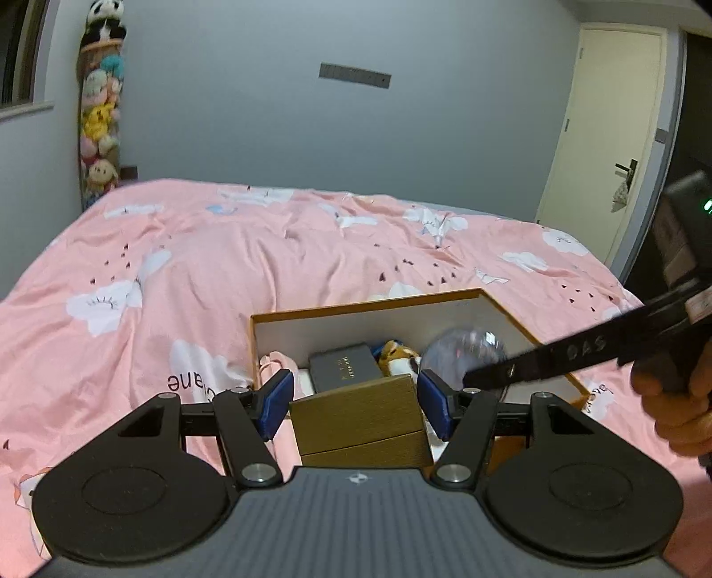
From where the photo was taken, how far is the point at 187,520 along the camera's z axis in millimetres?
43

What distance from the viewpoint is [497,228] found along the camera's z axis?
3.355ft

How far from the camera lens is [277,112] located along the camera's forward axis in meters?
1.690

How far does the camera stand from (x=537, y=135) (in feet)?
6.803

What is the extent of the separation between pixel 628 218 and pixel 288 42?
7.801 feet

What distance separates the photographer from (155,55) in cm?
125.9

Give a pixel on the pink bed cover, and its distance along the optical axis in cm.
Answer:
(222, 266), 43.5 cm

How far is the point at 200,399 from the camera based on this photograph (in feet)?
1.014

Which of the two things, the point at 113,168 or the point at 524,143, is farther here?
the point at 524,143

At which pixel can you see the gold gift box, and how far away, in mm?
(358, 413), 137 mm

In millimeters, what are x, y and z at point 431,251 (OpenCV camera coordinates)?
(160, -99, 700)

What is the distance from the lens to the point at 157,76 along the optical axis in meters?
1.340

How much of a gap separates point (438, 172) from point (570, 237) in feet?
4.083

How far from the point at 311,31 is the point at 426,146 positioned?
1057mm

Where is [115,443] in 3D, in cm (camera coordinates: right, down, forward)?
(-5.9, 3.5, 5.9)

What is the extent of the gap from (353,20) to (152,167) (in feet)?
4.946

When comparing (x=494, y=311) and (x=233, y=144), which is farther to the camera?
(x=233, y=144)

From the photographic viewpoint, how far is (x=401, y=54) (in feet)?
5.311

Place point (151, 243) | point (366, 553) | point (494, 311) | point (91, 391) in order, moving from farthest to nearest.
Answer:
point (151, 243), point (494, 311), point (91, 391), point (366, 553)
